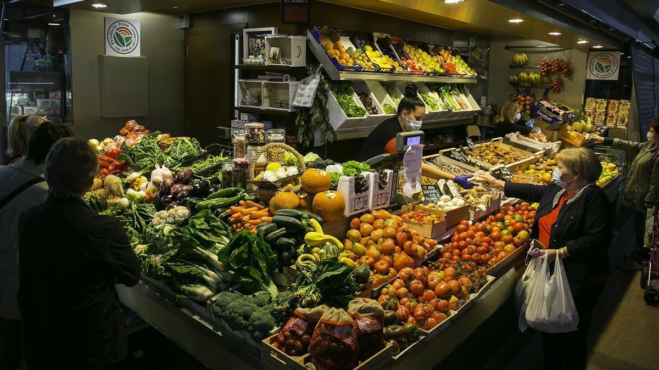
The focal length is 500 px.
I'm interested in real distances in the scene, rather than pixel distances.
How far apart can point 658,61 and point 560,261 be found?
42.3ft

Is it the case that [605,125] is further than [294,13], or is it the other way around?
[605,125]

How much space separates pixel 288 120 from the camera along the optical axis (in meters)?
6.56

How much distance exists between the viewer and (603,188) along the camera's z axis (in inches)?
250

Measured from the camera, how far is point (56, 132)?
2.97 meters

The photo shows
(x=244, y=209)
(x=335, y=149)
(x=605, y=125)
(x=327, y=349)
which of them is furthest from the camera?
(x=605, y=125)

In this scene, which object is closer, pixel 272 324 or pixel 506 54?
pixel 272 324

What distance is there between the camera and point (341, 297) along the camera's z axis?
8.23ft

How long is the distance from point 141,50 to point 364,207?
577cm

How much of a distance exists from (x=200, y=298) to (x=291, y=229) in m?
0.64

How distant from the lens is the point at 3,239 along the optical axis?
9.35 feet

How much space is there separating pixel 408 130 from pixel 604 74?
771 cm

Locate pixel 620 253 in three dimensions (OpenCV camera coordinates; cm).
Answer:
(408, 97, 706)

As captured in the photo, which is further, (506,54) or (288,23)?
(506,54)

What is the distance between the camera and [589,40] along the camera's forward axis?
8.34 m

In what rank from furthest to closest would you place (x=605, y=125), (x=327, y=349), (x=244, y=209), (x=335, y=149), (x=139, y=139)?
1. (x=605, y=125)
2. (x=335, y=149)
3. (x=139, y=139)
4. (x=244, y=209)
5. (x=327, y=349)

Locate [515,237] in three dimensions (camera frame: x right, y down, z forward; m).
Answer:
(1.51, 0.42, 4.08)

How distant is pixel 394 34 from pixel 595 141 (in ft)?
12.6

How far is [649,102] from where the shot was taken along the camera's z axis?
11.2m

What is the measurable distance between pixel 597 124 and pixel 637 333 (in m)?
6.91

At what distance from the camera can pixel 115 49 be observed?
24.2ft

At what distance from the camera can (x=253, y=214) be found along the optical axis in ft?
10.9

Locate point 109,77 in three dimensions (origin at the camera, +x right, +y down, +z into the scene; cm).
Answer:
(-318, -155, 727)
